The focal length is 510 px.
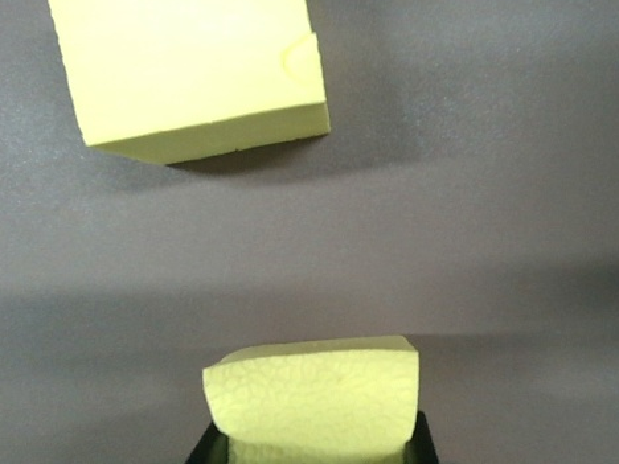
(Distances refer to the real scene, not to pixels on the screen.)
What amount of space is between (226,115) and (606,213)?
0.472 feet

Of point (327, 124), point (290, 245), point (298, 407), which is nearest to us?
point (298, 407)

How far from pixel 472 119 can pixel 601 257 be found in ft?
0.235

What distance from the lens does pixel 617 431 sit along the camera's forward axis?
18.8 centimetres

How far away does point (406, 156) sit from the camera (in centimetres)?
18.9

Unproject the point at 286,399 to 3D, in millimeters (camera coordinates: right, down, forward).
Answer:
(-6, 44, 133)

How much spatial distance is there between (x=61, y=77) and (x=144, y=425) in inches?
5.29

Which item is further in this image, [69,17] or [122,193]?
[122,193]

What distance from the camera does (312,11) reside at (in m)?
0.190

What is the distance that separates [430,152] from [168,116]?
0.097 meters

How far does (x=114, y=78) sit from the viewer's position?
0.136m

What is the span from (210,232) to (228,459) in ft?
0.282

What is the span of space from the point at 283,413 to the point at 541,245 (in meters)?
0.117

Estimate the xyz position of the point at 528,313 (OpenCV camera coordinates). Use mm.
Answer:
(84, 31, 188)

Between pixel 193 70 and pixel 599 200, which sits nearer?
pixel 193 70

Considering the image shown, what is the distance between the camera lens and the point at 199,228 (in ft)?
0.644

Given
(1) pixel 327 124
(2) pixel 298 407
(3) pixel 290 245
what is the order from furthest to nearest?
1. (3) pixel 290 245
2. (1) pixel 327 124
3. (2) pixel 298 407

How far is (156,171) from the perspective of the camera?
197 mm

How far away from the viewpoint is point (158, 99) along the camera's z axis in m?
0.135

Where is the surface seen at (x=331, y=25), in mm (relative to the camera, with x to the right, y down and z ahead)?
(8, -75, 189)

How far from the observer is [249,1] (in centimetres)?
13.3

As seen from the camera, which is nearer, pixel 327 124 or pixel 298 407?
pixel 298 407

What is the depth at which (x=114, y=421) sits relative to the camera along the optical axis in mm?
202
